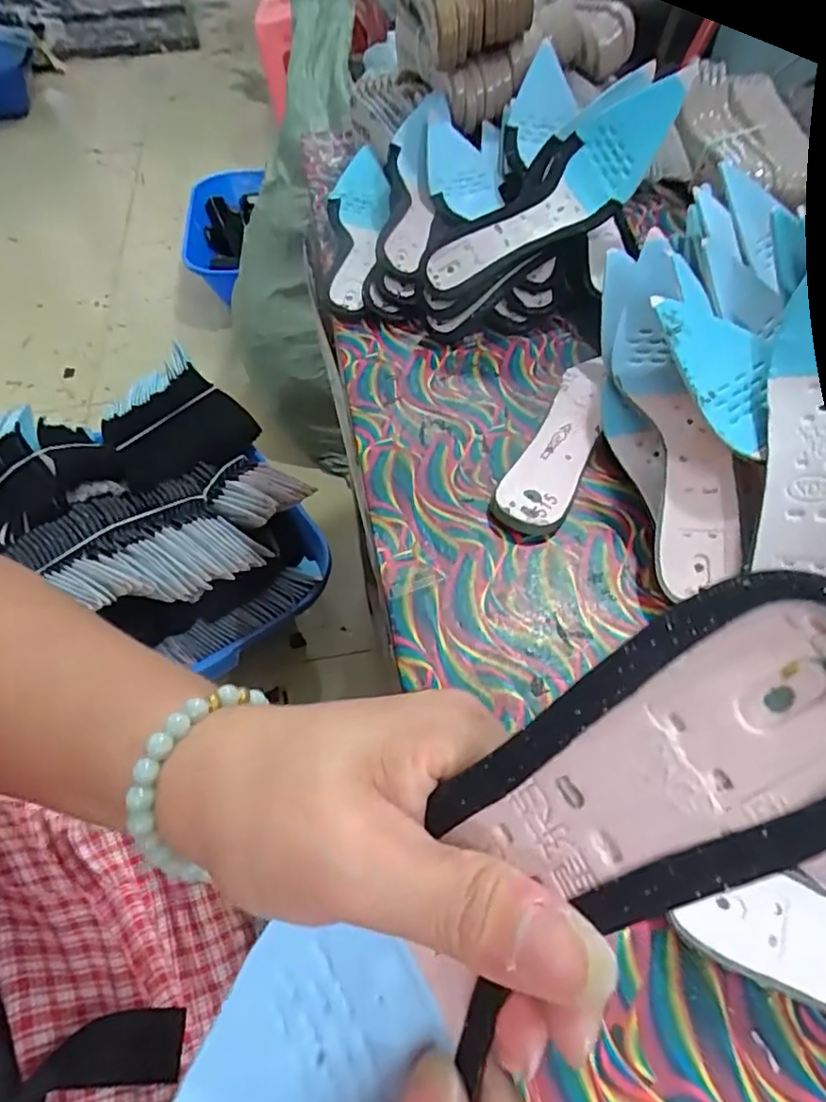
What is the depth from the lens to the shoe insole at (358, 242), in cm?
58.6
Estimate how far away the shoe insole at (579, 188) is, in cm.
48.6
